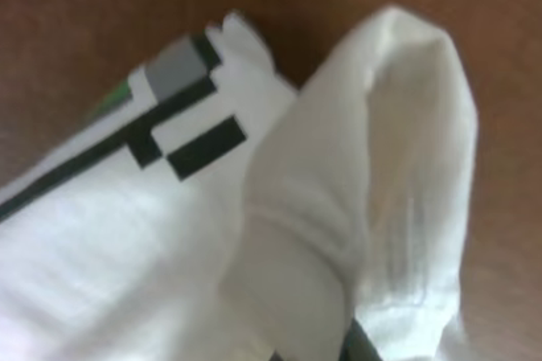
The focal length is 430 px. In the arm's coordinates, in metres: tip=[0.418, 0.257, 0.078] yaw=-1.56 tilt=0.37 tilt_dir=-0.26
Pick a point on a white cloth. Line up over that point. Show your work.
White cloth: at (74, 325)
Where the gripper would land: (305, 248)
Gap right in the picture: about -0.076 m
Gap up in the picture: about -0.015 m
Picture right, in the arm's axes = (cos(yaw), sin(yaw)) = (cos(-1.56), sin(-1.56)) = (0.011, -1.000)
Picture up, in the arm's axes = (-sin(yaw), cos(yaw)) = (1.000, 0.011)
Move = gap right * picture right + gap up * picture up = -0.076 * (0.011, -1.000) + (-0.015) * (1.000, 0.011) = (-0.016, 0.076) m
New position = tip + move = (0.418, 0.257) + (-0.016, 0.076) = (0.402, 0.333) m
Length of the move = sqrt((-0.016)^2 + 0.076^2) = 0.078 m
Lined up to begin with (within 0.02 m)? 0.078 >= 0.02, so no
